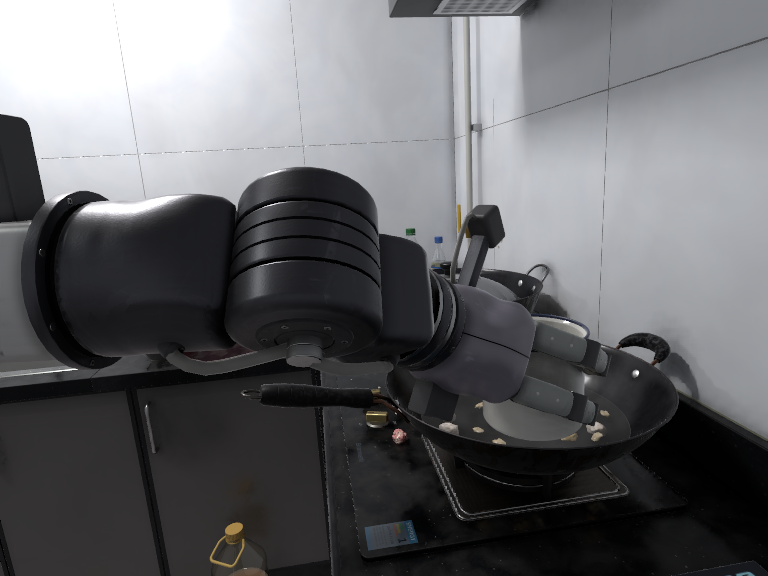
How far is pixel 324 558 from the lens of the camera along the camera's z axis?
4.929ft

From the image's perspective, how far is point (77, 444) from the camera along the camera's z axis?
1311mm

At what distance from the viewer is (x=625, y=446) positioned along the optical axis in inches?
21.87

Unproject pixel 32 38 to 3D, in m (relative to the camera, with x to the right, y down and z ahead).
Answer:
(-1.161, -0.824, 1.579)

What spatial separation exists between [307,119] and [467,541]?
1.540 metres

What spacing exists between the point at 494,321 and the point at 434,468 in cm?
54.7

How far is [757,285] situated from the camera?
629 mm

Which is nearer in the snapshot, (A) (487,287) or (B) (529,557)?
(B) (529,557)

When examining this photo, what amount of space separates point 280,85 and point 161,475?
134.0 cm

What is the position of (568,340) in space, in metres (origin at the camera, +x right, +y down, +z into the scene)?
(0.121, 0.035, 0.314)

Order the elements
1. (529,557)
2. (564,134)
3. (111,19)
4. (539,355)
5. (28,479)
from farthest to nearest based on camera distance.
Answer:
1. (111,19)
2. (28,479)
3. (564,134)
4. (529,557)
5. (539,355)

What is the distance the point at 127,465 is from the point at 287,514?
0.480m

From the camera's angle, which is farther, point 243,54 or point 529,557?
point 243,54

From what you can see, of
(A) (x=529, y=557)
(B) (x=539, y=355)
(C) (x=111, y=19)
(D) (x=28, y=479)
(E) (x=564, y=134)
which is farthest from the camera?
(C) (x=111, y=19)

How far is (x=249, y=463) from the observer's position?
1398mm

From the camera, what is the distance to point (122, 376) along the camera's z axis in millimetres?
1259

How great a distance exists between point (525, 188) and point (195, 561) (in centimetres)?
145.1

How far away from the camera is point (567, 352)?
0.314 meters

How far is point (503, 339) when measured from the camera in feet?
0.906

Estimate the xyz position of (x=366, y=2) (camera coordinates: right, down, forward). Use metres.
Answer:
(-0.063, -1.020, 1.707)

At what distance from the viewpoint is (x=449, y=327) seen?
26.1cm

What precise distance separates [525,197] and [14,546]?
172.0 centimetres

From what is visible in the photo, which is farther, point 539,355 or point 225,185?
point 225,185
